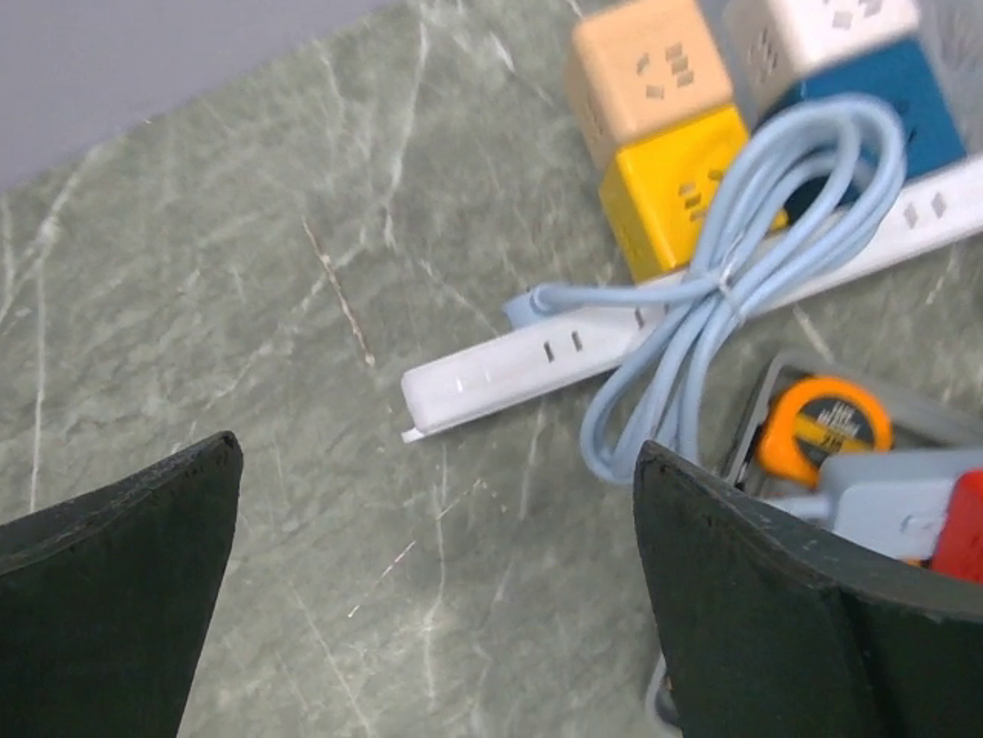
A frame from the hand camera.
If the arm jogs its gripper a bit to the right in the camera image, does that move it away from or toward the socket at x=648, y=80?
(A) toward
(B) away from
(A)

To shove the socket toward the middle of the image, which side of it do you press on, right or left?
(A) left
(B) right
(B)

